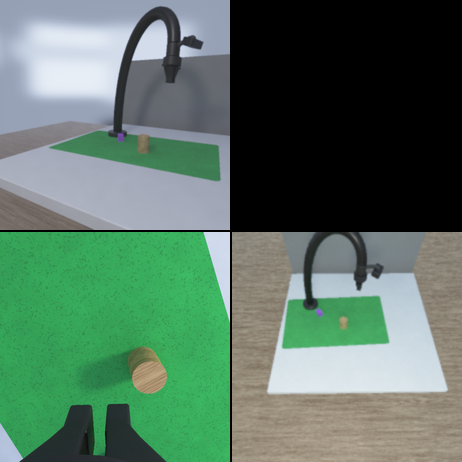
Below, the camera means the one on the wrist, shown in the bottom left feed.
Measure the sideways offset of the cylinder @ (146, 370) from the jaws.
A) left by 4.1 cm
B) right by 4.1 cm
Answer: B
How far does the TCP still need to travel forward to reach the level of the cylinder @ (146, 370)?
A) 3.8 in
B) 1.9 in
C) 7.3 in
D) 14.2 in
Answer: C
